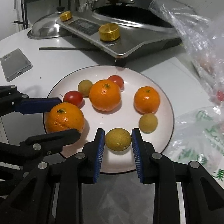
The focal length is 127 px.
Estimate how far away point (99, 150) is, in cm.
8.8
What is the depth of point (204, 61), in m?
0.272
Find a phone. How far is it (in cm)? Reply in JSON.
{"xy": [16, 64], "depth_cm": 23.9}
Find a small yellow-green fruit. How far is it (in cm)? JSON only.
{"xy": [118, 139], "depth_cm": 12.0}
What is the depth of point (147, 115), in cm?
16.2
